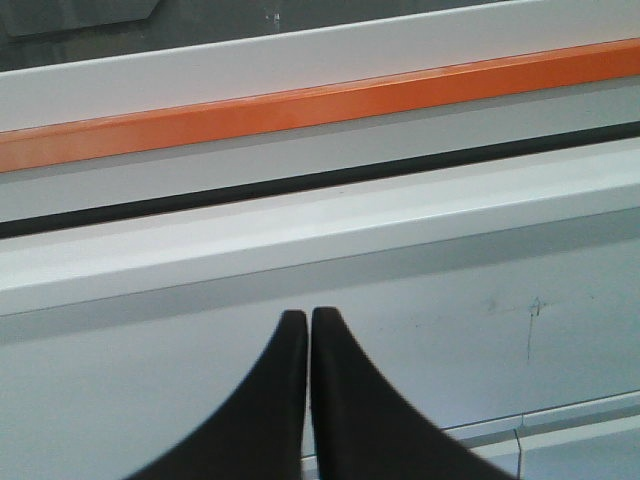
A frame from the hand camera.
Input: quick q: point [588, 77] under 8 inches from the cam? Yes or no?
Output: no
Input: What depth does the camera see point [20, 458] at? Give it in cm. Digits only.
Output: 38.1
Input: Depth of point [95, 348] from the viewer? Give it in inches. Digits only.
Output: 13.5
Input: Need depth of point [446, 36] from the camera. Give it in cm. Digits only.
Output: 33.2
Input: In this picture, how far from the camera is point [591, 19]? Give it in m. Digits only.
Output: 0.344
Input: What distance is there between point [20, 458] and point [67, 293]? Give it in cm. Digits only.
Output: 16.5
